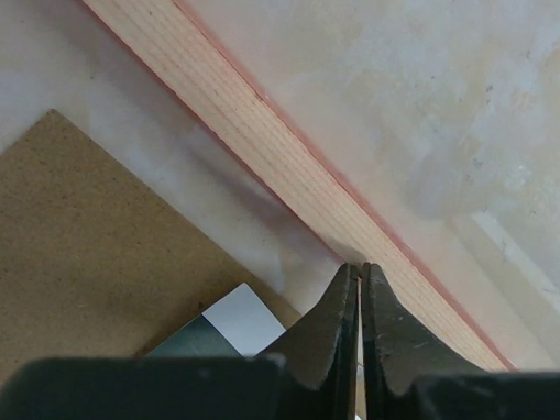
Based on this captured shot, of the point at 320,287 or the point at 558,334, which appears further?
the point at 558,334

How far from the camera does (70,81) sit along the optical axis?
0.450ft

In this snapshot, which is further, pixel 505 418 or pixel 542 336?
pixel 542 336

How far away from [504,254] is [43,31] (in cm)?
17.5

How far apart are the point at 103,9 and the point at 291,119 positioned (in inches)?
2.28

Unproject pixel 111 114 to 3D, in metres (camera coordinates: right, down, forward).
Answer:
(-0.046, -0.026, 0.141)

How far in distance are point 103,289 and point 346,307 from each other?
3.06 inches

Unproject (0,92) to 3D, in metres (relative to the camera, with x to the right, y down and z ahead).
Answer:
(-0.070, -0.030, 0.134)

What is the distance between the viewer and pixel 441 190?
6.80 inches

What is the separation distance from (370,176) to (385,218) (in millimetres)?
17

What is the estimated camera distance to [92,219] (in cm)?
14.4

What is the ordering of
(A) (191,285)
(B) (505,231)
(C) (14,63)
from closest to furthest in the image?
(C) (14,63) → (A) (191,285) → (B) (505,231)

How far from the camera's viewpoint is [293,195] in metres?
0.139

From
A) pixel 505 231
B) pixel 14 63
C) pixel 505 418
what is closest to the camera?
pixel 505 418

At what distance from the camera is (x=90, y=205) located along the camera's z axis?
5.63 inches

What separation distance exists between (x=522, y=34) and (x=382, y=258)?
104 millimetres

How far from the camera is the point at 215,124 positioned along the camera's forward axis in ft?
0.432

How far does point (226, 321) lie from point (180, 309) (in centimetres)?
1.4

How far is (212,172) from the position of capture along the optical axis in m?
0.151

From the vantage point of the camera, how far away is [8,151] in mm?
136

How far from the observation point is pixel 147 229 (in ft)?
0.485

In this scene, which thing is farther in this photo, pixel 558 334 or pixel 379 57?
pixel 558 334

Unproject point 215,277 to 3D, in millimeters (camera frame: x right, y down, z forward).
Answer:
(-20, 21, 156)
